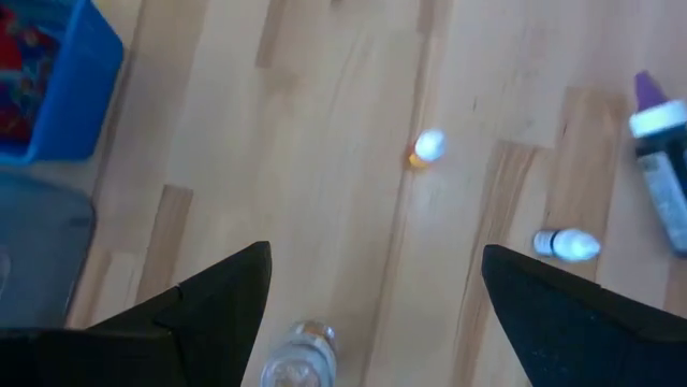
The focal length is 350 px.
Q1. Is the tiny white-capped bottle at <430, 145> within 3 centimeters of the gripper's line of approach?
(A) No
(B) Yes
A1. A

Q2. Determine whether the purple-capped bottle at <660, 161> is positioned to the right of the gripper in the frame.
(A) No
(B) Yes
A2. B

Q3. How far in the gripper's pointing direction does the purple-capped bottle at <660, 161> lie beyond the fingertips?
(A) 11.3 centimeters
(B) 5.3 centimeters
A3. A

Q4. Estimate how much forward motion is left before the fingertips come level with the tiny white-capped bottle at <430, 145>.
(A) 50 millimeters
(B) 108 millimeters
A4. B

